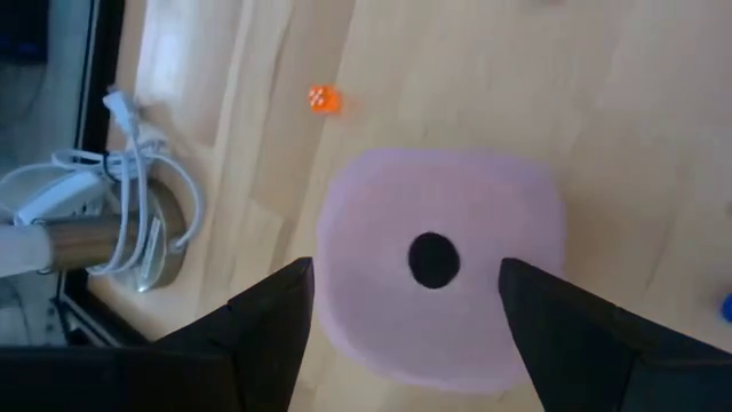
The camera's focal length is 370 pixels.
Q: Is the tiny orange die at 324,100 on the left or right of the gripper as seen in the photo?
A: left
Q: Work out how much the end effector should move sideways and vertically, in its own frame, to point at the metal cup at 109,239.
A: left by 19.3 cm, down by 5.2 cm
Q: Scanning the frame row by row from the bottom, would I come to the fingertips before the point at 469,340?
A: no
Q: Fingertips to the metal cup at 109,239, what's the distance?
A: 24.2 cm
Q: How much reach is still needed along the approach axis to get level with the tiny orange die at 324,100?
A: 12.8 cm
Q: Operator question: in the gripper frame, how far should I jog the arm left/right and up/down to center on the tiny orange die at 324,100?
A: left by 3.7 cm, up by 4.2 cm
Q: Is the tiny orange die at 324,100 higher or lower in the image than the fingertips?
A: higher
